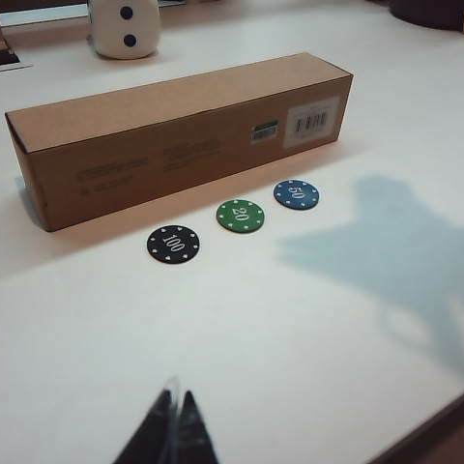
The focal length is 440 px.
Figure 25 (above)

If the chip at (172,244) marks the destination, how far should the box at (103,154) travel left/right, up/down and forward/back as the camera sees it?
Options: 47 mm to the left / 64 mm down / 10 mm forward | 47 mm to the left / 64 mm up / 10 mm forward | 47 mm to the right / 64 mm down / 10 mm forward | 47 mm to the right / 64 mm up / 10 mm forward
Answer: 47 mm to the right / 64 mm down / 10 mm forward
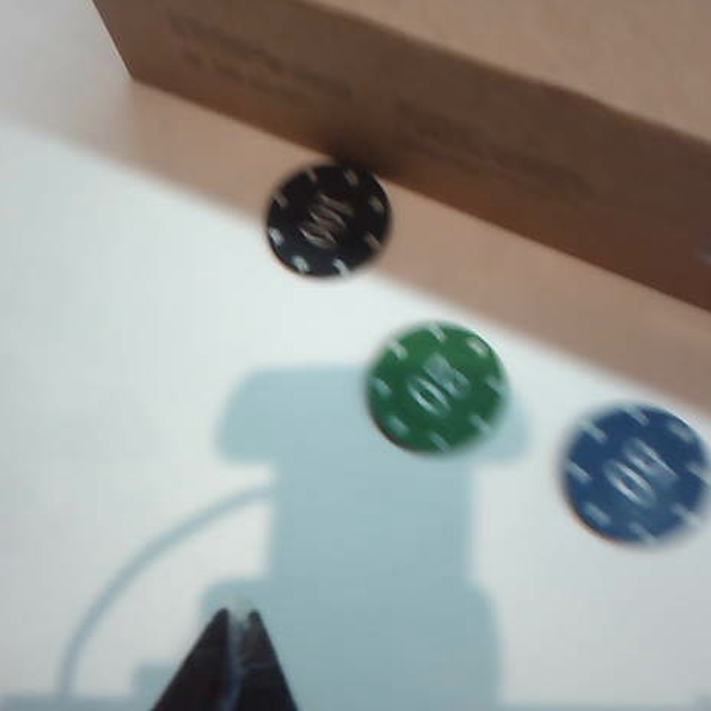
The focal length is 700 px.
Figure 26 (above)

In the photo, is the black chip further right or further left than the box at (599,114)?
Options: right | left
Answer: left
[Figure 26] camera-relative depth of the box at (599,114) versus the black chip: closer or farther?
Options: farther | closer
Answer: closer
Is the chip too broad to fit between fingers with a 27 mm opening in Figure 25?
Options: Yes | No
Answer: Yes
